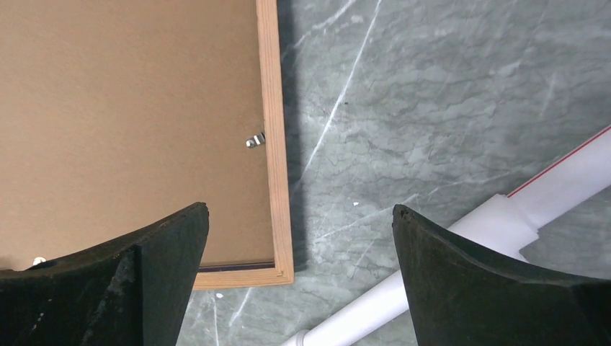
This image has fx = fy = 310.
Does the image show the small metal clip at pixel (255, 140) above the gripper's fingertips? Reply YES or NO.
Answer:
YES.
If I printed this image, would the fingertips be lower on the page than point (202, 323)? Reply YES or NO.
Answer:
NO.
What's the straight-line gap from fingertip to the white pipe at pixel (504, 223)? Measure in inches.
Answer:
5.0 in.
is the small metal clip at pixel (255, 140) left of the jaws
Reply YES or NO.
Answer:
YES.
